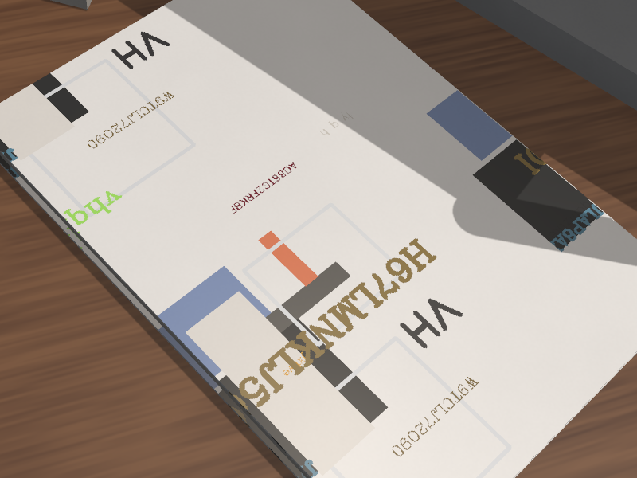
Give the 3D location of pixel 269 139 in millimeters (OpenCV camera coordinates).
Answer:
(-14, -29, 308)

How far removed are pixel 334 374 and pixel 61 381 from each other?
70 mm

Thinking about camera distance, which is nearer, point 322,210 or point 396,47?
point 322,210

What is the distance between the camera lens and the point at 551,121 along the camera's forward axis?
13.19 inches

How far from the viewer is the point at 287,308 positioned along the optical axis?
280 millimetres

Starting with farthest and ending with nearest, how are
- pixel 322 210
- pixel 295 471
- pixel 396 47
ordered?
pixel 396 47 > pixel 322 210 > pixel 295 471

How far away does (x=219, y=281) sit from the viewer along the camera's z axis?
0.927 ft

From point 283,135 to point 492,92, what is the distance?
74 millimetres

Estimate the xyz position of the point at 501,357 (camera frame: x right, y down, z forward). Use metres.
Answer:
(0.048, 0.031, 0.280)

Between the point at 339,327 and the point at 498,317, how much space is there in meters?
0.04

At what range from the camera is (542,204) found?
307 millimetres

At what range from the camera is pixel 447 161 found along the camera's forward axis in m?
0.31

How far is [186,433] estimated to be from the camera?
0.27 m

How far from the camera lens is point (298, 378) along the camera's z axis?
0.27m

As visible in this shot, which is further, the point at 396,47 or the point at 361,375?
the point at 396,47

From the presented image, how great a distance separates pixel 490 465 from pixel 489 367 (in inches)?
1.05

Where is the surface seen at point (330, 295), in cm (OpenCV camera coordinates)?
(0.3, 1.5, 28.4)

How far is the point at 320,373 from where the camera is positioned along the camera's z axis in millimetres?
272

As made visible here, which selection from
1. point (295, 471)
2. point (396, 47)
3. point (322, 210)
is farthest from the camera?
point (396, 47)

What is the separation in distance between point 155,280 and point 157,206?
2.3 cm

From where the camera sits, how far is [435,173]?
1.012 feet

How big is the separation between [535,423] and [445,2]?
15.4 cm
